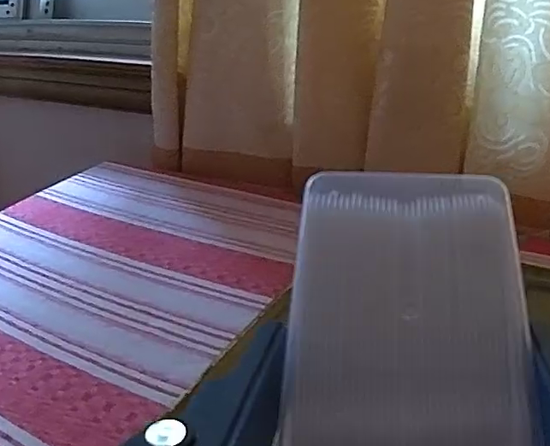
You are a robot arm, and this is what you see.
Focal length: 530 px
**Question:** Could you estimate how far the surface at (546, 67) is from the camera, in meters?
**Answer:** Somewhere near 0.380 meters.

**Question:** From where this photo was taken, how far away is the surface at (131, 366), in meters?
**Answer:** Roughly 0.268 meters from the viewpoint.

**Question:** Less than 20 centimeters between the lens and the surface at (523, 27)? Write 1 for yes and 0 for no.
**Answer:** 0

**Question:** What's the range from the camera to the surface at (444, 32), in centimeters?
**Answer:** Estimated at 40.7 centimeters.

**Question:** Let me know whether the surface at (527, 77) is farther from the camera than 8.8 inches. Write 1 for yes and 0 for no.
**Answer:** 1

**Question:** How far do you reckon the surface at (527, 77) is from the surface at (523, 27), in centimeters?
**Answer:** The distance is about 4.4 centimeters.

